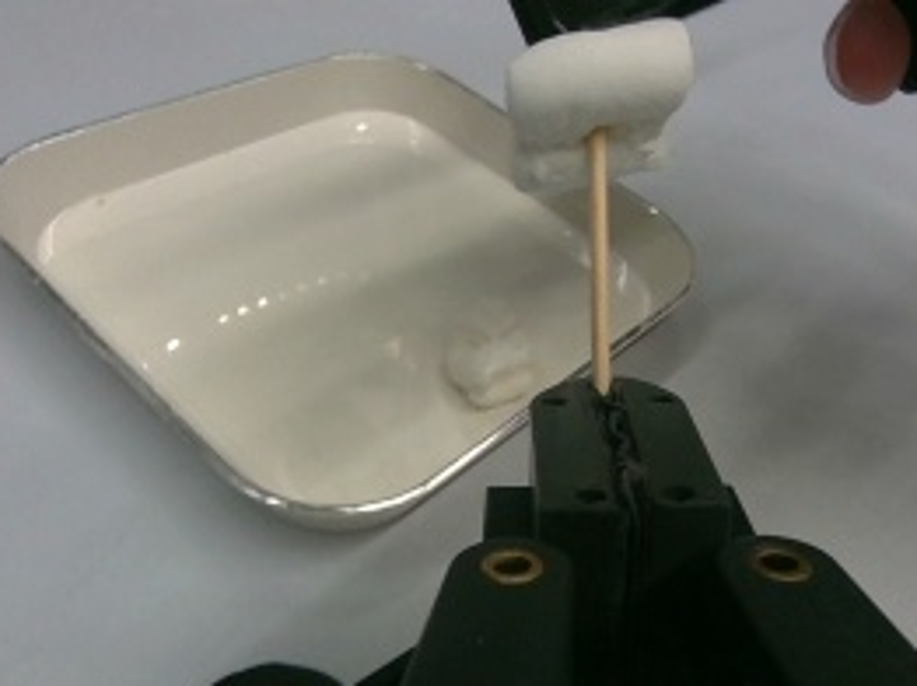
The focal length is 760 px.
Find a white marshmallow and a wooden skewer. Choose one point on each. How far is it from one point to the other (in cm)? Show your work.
White marshmallow: at (593, 78), depth ≈ 10.5 cm
Wooden skewer: at (596, 134), depth ≈ 12.0 cm
Difference in the image plane ≈ 0.3 cm
Depth difference = 12.0 - 10.5 = 1.5 cm
Straight-line distance = sqrt(difference in the image plane^2 + depth difference^2) = sqrt(0.3^2 + 1.5^2) = 1.5 cm
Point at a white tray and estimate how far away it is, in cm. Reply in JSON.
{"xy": [267, 232], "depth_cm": 21.9}
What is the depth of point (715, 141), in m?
0.30
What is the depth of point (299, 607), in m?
0.15
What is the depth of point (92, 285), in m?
0.19
